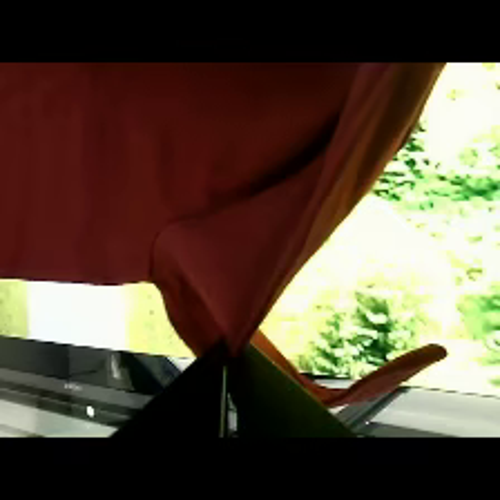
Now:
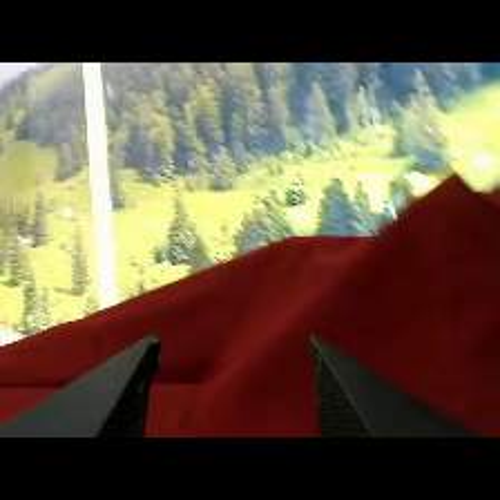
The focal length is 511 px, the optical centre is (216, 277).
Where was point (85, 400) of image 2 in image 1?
on the gripper
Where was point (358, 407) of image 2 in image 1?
on the gripper
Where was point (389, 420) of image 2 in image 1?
on the gripper
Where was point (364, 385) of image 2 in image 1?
on the gripper
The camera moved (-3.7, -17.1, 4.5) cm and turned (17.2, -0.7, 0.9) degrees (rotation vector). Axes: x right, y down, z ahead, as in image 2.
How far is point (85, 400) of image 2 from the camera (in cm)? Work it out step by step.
In image 1: it moves with the camera, so can't triangulate
Depth ≈ 11.7 cm
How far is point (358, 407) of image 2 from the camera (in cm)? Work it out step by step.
In image 1: it moves with the camera, so can't triangulate
Depth ≈ 11.7 cm
